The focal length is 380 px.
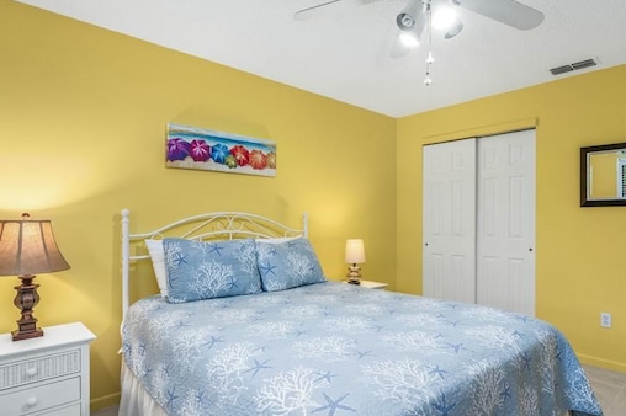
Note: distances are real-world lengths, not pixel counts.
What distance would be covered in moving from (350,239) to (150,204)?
1974 mm

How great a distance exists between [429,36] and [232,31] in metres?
1.29

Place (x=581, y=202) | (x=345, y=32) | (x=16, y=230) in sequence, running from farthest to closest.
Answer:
(x=581, y=202) → (x=345, y=32) → (x=16, y=230)

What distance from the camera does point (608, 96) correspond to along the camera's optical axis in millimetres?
2990

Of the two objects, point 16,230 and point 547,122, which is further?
point 547,122

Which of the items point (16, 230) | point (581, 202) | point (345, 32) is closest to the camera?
point (16, 230)

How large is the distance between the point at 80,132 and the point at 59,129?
0.35 ft

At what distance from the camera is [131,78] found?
2.70 metres

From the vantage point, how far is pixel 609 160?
2953 mm

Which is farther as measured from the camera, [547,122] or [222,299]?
[547,122]

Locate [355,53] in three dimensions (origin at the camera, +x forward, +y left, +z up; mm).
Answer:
(2849, -322, 1141)

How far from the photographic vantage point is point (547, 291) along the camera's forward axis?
10.8 ft

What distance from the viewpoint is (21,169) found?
230cm

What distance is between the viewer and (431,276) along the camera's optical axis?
167 inches

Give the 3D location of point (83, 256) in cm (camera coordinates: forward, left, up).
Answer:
(248, 143, -31)

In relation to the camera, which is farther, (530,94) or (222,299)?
(530,94)

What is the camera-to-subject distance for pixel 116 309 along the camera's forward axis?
2591mm

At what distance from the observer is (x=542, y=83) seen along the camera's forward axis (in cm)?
334

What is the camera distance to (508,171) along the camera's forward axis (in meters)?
3.63

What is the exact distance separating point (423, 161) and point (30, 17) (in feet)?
11.7

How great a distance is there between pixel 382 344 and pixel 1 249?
6.22ft

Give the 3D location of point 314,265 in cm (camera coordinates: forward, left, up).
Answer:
(294, -2, -44)

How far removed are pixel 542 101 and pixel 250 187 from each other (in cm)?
272
